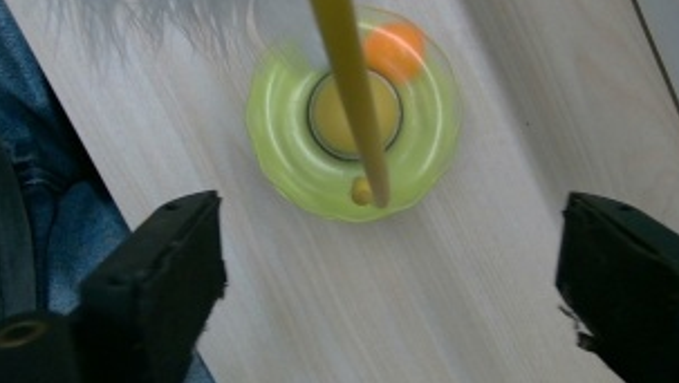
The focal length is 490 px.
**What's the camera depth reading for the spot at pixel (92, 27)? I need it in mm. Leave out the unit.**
237

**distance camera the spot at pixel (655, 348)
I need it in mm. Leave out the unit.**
69

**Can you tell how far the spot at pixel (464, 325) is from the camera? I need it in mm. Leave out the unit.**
251

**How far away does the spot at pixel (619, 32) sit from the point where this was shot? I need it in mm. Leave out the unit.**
244

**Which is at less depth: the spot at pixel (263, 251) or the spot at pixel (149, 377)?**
spot at pixel (149, 377)

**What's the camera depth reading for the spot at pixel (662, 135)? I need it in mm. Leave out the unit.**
248

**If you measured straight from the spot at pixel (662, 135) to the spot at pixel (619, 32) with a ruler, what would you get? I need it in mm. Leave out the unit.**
58

